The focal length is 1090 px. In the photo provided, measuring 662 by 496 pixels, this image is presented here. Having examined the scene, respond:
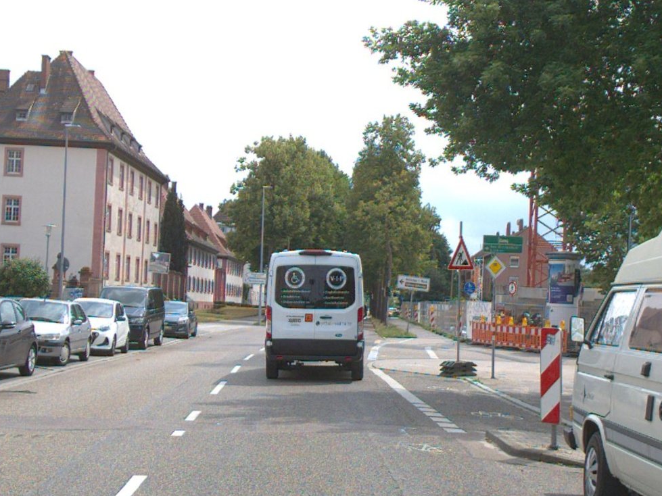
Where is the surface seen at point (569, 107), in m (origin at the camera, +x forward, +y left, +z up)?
(20.29, -4.40, 2.47)

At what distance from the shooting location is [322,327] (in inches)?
825

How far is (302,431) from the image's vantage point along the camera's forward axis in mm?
13115

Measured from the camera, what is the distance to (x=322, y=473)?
9.97 metres

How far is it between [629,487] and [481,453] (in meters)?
3.54

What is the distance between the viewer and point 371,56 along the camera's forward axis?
2013 cm

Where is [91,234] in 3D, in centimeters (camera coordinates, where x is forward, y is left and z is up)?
(7813, 1714, 95)

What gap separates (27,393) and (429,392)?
286 inches

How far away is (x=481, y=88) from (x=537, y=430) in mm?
7695

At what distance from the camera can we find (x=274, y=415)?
48.6 ft

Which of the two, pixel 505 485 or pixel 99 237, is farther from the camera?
pixel 99 237

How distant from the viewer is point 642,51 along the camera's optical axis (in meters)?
18.6

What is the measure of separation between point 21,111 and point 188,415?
69157 millimetres

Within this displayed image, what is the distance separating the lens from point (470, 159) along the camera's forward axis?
2135 centimetres

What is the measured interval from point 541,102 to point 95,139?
62415 mm

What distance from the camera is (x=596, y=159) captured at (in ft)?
66.0

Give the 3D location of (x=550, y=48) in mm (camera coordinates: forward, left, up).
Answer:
(18992, -3775, 3267)

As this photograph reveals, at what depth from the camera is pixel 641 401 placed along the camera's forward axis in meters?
7.68

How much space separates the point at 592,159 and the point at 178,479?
12886 mm

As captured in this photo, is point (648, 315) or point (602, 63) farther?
point (602, 63)

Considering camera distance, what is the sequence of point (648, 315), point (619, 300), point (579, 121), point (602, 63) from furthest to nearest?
1. point (602, 63)
2. point (579, 121)
3. point (619, 300)
4. point (648, 315)

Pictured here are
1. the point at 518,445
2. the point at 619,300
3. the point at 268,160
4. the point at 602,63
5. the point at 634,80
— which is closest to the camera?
the point at 619,300

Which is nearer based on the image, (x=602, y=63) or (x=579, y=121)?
(x=579, y=121)
